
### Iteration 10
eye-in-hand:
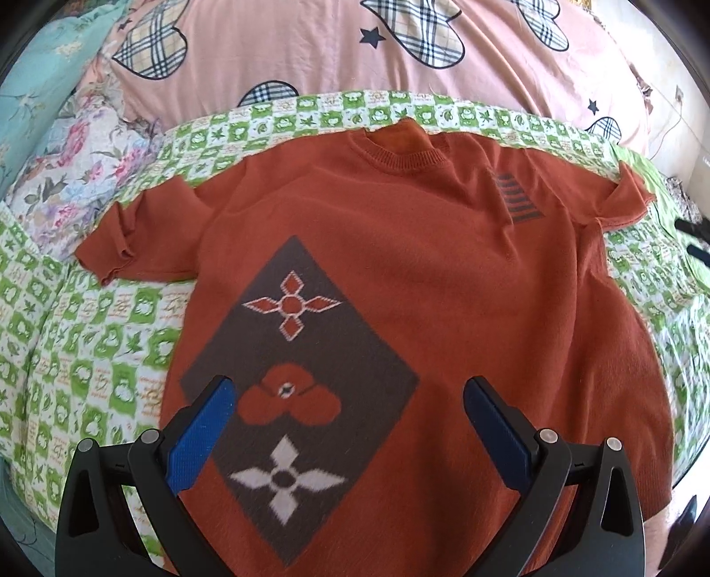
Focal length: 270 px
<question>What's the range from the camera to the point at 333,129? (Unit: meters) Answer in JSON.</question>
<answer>{"answer_m": 0.401}</answer>
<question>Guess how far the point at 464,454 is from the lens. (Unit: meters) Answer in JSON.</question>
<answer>{"answer_m": 0.135}</answer>

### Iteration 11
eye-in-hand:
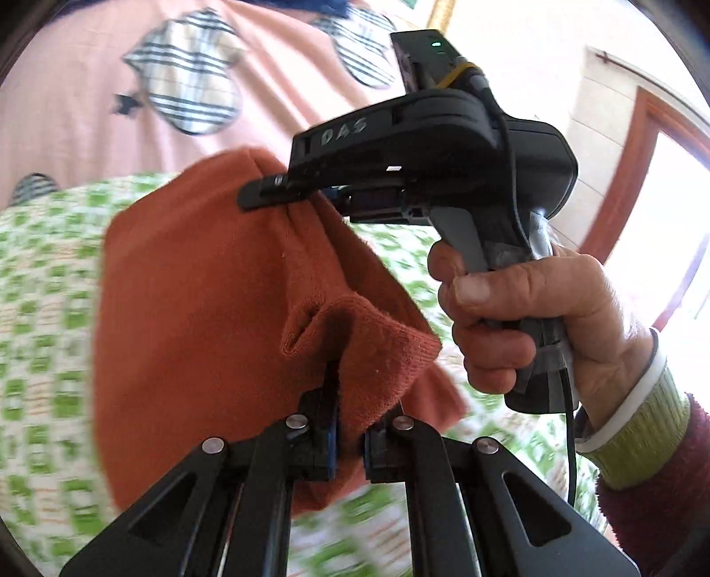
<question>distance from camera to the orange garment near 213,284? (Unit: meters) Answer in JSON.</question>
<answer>{"answer_m": 0.136}</answer>
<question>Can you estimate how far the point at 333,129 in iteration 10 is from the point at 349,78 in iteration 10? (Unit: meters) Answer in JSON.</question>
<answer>{"answer_m": 0.122}</answer>
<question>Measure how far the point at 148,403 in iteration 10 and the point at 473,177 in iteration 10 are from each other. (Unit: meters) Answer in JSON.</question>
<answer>{"answer_m": 0.435}</answer>

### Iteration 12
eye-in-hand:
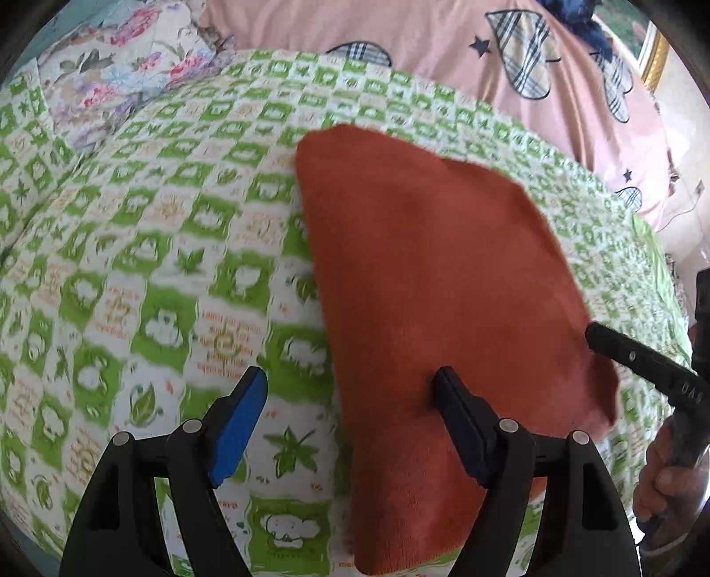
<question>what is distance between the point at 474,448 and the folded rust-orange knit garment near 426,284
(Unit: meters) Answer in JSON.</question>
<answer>{"answer_m": 0.090}</answer>
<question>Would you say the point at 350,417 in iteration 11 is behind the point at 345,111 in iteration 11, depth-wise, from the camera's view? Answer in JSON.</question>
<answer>{"answer": false}</answer>

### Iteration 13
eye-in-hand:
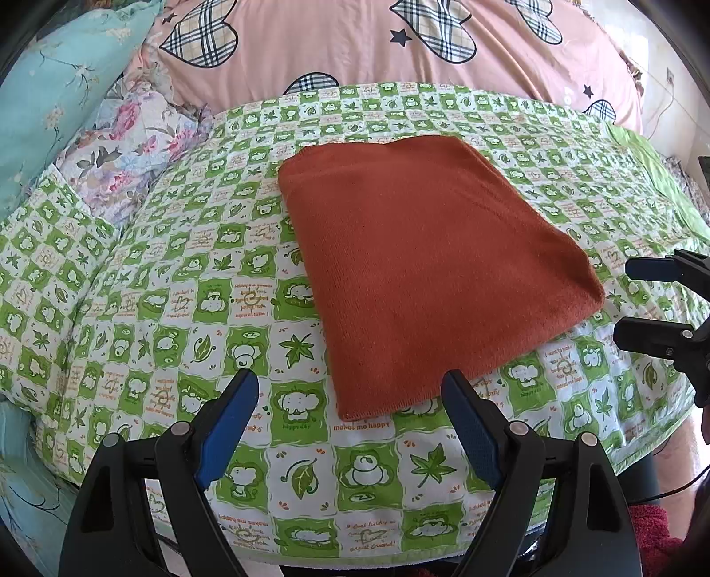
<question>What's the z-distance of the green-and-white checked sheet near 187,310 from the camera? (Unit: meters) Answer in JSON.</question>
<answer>{"answer_m": 0.228}</answer>
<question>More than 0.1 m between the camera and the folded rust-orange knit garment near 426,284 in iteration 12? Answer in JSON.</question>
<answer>{"answer": true}</answer>
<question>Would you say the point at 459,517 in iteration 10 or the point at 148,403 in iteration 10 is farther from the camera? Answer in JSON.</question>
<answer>{"answer": "point at 148,403 in iteration 10"}</answer>
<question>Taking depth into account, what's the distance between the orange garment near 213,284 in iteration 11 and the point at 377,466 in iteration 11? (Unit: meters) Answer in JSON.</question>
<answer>{"answer_m": 0.121}</answer>
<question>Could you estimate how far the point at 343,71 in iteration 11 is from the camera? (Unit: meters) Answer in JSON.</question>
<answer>{"answer_m": 0.350}</answer>
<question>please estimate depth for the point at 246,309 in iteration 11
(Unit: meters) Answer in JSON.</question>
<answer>{"answer_m": 0.133}</answer>
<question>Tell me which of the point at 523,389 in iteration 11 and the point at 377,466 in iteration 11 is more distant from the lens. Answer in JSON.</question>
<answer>{"answer": "point at 523,389 in iteration 11"}</answer>
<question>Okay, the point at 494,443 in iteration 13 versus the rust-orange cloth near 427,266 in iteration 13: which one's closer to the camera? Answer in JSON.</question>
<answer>{"answer": "point at 494,443 in iteration 13"}</answer>
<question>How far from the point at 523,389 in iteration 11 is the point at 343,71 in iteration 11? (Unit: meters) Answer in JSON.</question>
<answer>{"answer_m": 0.505}</answer>
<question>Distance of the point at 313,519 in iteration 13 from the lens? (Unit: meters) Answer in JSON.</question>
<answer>{"answer_m": 0.125}</answer>
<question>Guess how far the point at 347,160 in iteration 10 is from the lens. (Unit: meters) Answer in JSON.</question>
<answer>{"answer_m": 0.327}</answer>
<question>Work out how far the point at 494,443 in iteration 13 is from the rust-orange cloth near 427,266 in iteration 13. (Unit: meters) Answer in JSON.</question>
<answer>{"answer_m": 0.141}</answer>
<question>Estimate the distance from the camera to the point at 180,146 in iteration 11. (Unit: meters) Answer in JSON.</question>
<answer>{"answer_m": 0.294}</answer>
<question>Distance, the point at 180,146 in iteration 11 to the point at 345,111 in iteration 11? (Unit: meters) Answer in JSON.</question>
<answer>{"answer_m": 0.280}</answer>
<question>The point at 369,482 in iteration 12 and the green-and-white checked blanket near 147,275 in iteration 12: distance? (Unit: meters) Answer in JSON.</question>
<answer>{"answer_m": 0.174}</answer>
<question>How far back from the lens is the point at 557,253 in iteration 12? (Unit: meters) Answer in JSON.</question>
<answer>{"answer_m": 0.195}</answer>
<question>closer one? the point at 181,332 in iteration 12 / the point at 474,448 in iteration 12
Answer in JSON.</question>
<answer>{"answer": "point at 474,448 in iteration 12"}</answer>
